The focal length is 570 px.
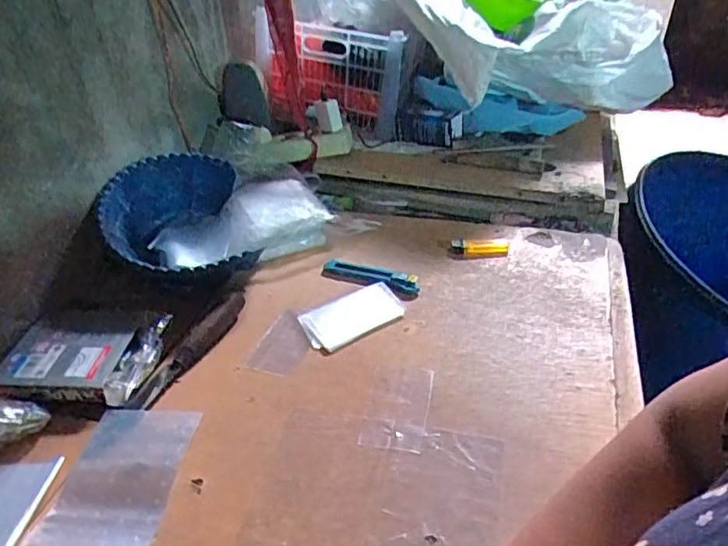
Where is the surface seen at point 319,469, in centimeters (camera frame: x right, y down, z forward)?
(-4.3, 18.8, 54.3)

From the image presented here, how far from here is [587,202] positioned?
0.877 meters

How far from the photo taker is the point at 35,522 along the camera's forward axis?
1.667 feet

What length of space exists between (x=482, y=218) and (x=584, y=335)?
30.7 centimetres

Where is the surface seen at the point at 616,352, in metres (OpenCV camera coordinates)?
(0.287, 0.091, 0.644)

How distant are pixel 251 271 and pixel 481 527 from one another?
47.0 cm

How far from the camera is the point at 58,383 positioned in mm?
620

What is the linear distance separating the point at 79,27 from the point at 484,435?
2.182ft

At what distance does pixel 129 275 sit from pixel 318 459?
414mm

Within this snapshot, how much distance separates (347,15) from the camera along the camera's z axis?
3.389ft

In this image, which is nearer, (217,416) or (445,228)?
(217,416)

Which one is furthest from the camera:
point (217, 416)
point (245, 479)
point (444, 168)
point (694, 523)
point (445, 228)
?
point (444, 168)

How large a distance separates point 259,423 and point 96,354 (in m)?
0.213

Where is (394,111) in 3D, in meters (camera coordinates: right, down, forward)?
(0.054, -0.284, 0.996)

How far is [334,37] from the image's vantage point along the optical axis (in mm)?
938

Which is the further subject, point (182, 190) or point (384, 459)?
point (182, 190)

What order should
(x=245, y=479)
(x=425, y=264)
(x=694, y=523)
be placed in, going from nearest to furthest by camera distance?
(x=694, y=523) < (x=245, y=479) < (x=425, y=264)

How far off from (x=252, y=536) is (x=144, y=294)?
1.387ft

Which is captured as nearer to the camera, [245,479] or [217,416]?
[245,479]

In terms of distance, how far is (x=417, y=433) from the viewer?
57.0cm

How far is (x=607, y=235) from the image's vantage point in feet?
2.822

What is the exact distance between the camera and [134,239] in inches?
32.17

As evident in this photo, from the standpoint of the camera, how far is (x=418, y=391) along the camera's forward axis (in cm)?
61.5
